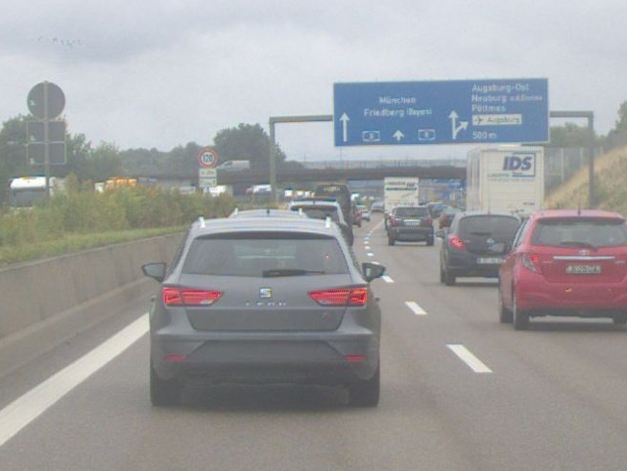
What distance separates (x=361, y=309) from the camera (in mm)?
22812

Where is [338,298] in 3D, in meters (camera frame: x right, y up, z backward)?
(0.17, -0.43, -22.74)

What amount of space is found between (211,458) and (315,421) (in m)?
3.30

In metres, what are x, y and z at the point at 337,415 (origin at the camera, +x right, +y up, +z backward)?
(0.17, -1.28, -23.53)

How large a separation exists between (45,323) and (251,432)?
9.12 metres

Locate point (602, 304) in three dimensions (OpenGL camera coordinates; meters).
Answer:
(3.43, -0.81, -39.00)

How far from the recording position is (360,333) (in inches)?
896

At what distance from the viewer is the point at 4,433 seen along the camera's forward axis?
70.7 feet

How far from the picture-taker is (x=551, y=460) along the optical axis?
19.7 meters

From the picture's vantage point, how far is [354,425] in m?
22.7

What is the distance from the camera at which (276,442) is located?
20816mm

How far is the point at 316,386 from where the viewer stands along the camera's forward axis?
22731 mm

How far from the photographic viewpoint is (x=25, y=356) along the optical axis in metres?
28.2

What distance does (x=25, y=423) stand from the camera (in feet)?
74.4
